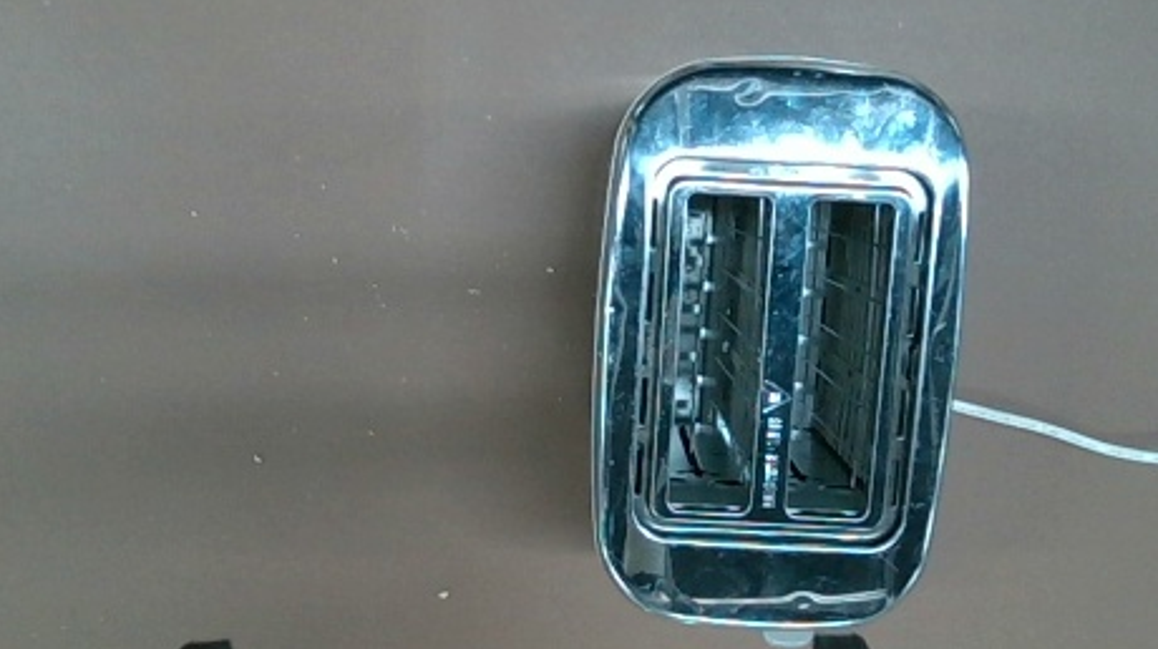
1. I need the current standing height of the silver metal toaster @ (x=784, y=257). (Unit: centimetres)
~17.7 cm
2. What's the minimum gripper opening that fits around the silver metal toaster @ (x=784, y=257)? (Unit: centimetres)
~15.5 cm
